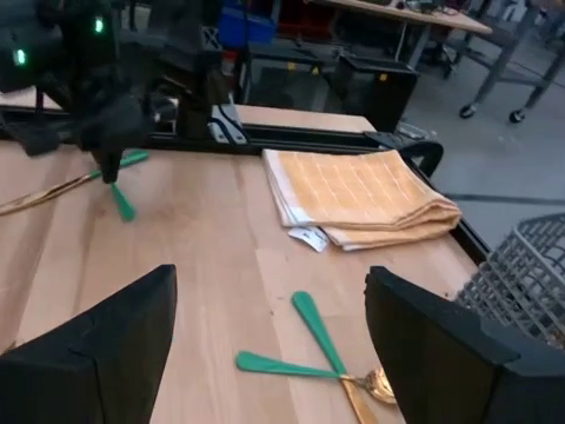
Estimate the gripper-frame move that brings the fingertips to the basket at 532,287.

25.1 cm to the right / 12.1 cm down / 19.3 cm forward

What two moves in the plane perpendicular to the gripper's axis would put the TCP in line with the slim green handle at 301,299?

6.1 cm to the right / 17.4 cm down

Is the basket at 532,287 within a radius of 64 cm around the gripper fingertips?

Yes

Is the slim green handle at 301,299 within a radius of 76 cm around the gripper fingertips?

Yes

